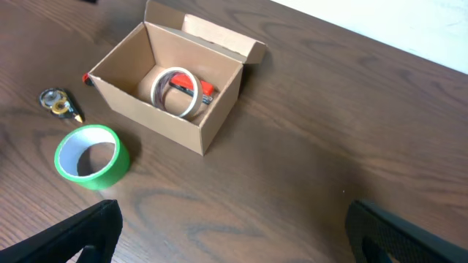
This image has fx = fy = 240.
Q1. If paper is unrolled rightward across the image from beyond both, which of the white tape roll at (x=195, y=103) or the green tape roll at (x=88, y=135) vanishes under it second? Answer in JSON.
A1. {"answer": "the white tape roll"}

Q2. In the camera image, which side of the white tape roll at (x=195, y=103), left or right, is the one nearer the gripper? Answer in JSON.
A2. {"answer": "right"}

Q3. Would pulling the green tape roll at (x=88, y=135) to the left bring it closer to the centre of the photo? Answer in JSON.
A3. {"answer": "no"}

